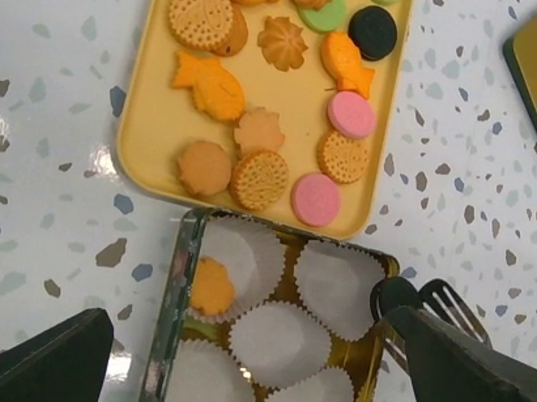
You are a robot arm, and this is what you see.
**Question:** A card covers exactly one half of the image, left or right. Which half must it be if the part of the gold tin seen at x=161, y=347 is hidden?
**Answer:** left

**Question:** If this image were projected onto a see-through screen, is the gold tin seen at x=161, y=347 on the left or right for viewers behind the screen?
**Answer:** right

